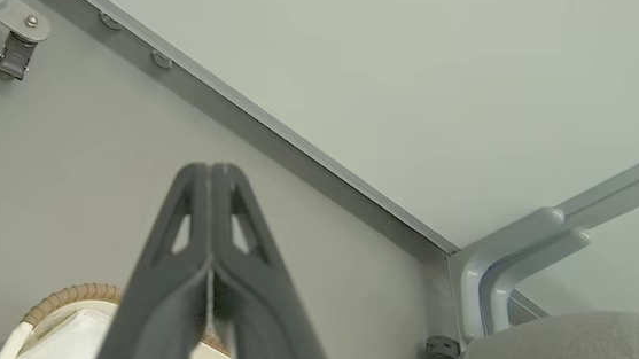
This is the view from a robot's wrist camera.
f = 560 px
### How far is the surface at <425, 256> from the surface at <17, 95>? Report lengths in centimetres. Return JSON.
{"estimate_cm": 72.6}

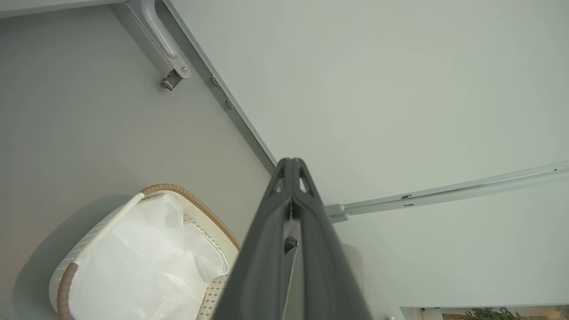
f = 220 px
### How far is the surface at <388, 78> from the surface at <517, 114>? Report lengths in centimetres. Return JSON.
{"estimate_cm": 34.7}

